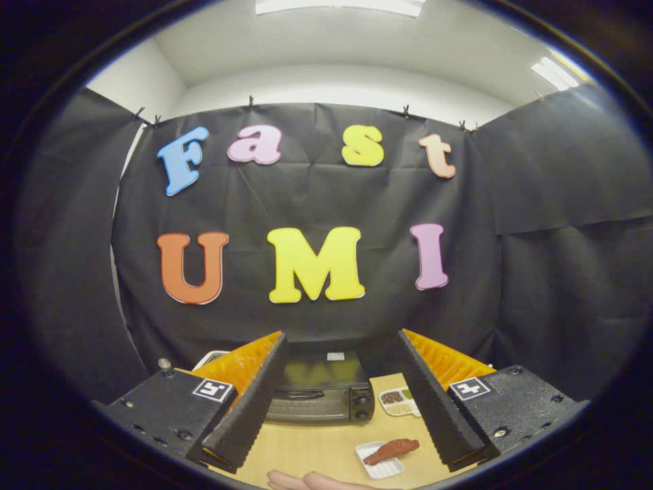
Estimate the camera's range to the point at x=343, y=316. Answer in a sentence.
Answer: Along the camera's viewing axis, the point at x=343, y=316 is 76.2 centimeters out.
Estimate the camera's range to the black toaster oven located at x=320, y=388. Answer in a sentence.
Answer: Along the camera's viewing axis, the black toaster oven located at x=320, y=388 is 39.1 centimeters out.
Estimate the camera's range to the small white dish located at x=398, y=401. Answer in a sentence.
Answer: Along the camera's viewing axis, the small white dish located at x=398, y=401 is 47.1 centimeters out.
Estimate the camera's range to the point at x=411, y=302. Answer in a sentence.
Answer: Along the camera's viewing axis, the point at x=411, y=302 is 78.9 centimeters out.
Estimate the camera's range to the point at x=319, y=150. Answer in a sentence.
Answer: Along the camera's viewing axis, the point at x=319, y=150 is 85.6 centimeters out.
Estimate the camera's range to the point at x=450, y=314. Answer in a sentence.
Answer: Along the camera's viewing axis, the point at x=450, y=314 is 79.0 centimeters out.
